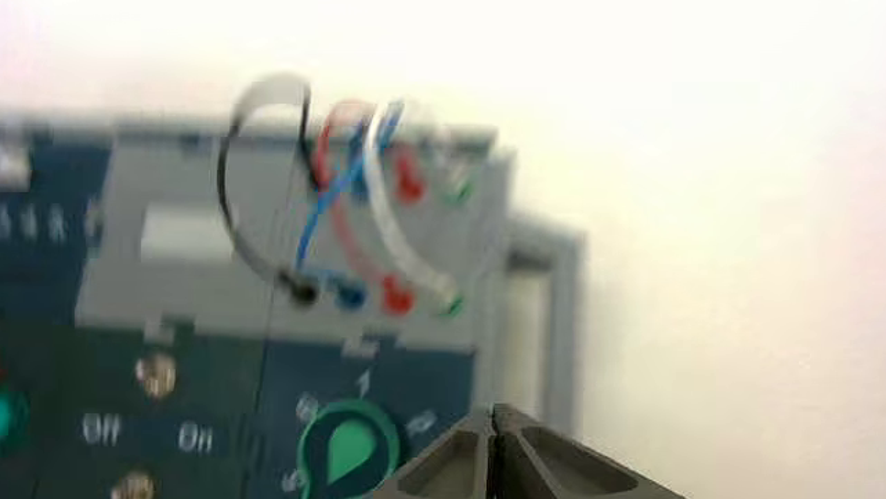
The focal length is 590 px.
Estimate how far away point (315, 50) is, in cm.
38.5
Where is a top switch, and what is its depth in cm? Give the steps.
Position in the image: (156, 373)
Edge pixels: (155, 351), (155, 398)
Size in the image = 398 - 351 = 47 px
Actual size ≈ 2.2 cm
Depth = focal length × actual size / size in the image = 590 × 2.2 / 47 = 27.6 cm
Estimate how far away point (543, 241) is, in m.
0.280
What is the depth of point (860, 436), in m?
0.300
